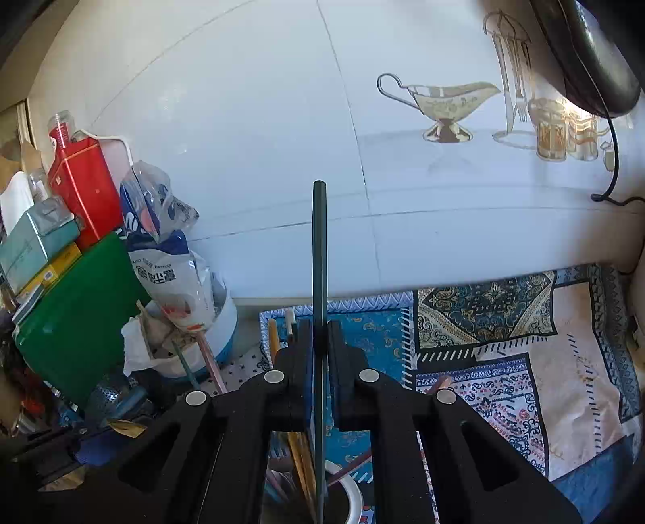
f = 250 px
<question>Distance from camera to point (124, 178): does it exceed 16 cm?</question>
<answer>yep</answer>
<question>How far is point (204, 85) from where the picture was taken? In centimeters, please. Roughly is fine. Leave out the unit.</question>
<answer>22</answer>
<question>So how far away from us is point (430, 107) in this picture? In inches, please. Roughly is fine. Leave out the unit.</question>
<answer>8</answer>
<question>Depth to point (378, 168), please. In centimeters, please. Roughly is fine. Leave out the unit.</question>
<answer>25</answer>
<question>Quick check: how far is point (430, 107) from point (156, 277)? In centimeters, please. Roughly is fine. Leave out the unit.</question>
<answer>37</answer>
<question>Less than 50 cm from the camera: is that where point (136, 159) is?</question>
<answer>yep</answer>
